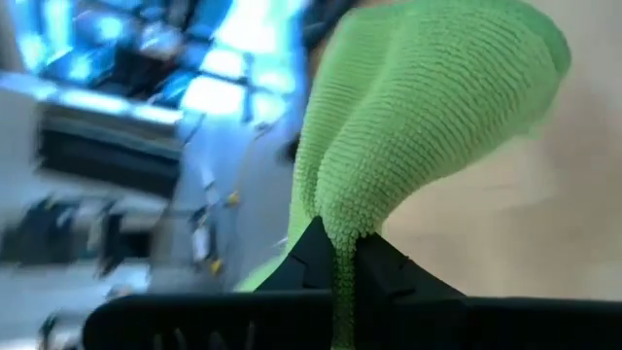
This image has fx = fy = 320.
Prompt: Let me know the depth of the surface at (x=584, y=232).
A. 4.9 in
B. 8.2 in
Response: B. 8.2 in

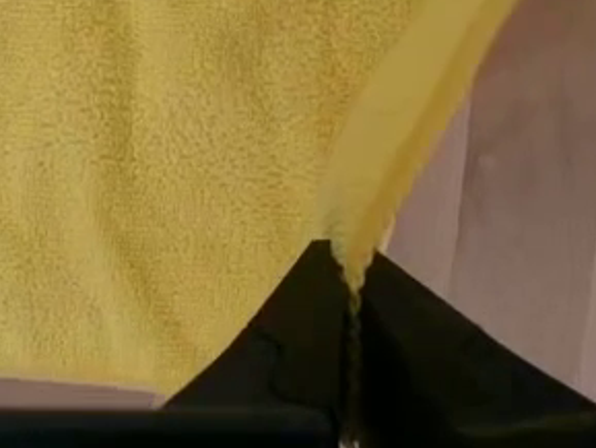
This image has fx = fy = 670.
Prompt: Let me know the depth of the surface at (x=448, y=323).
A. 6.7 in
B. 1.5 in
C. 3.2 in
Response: C. 3.2 in

